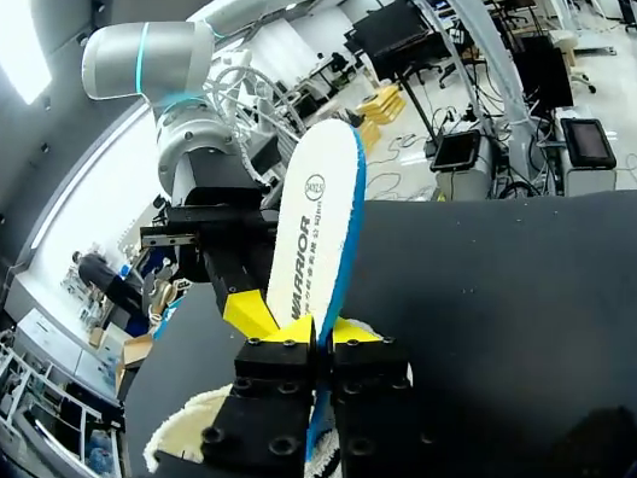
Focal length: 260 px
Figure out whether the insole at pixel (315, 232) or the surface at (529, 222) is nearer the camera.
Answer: It looks like the insole at pixel (315, 232) is nearer.
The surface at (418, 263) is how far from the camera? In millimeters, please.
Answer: About 222 millimeters.
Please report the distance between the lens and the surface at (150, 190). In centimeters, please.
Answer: 377.8 centimeters or so.
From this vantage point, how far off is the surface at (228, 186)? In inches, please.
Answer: It's 7.2 inches away.
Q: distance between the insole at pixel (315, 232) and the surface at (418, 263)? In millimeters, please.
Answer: The distance is about 150 millimeters.
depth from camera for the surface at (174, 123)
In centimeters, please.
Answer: I'd estimate 22.1 centimeters.
